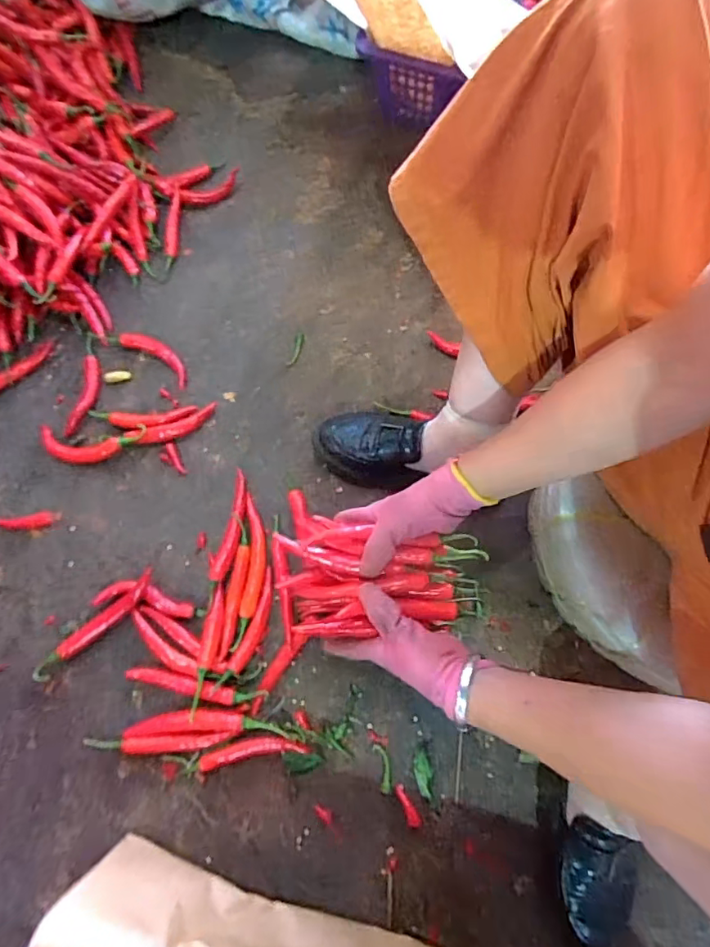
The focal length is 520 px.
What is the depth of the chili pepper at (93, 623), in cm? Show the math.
Opposite edges: (37, 681), (148, 569)
Physical size: about 18.2 cm
Size in pixels = sqrt((148 - 37)^2 + (681 - 569)^2) = 158 px
Depth = focal length * physical size / size in pixels = 520 * 18.2 / 158 = 59.9 cm
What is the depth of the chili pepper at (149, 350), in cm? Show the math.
Opposite edges: (117, 335), (187, 384)
Physical size: about 11.8 cm
Size in pixels = sqrt((187 - 117)^2 + (384 - 335)^2) = 85 px
Depth = focal length * physical size / size in pixels = 520 * 11.8 / 85 = 72.2 cm
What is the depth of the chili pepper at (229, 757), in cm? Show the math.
Opposite edges: (169, 767), (303, 743)
Physical size: about 14.8 cm
Size in pixels = sqrt((303 - 169)^2 + (767 - 743)^2) = 136 px
Depth = focal length * physical size / size in pixels = 520 * 14.8 / 136 = 56.6 cm
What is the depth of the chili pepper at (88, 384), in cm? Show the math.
Opposite edges: (93, 341), (66, 439)
Physical size: about 13.7 cm
Size in pixels = sqrt((93 - 66)^2 + (439 - 341)^2) = 102 px
Depth = focal length * physical size / size in pixels = 520 * 13.7 / 102 = 69.8 cm
